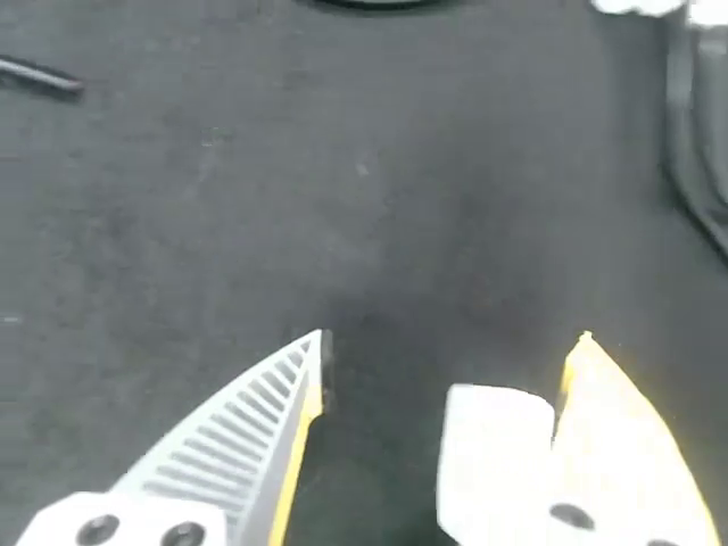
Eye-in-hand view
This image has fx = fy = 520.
Tell me the distance from the viewpoint to the spot at pixel <141, 354>. Answer in inches. Leave out the unit.
=> 5.8
Tell me the distance from the viewpoint to the spot at pixel <388, 387>. Answer in inches. Leave out the unit.
=> 7.0
Tell me the distance from the viewpoint to the spot at pixel <273, 528>. Answer in inches. Leave out the unit.
=> 3.4
Tell me the distance from the viewpoint to the spot at pixel <581, 146>. Answer in inches. Leave out the unit.
=> 8.1
Tell me the distance from the viewpoint to the spot at pixel <439, 197>. Answer in inches. Leave out the unit.
=> 7.2
Tell me the distance from the viewpoint to the spot at pixel <35, 313>. Answer in inches. Leave out the unit.
=> 5.4
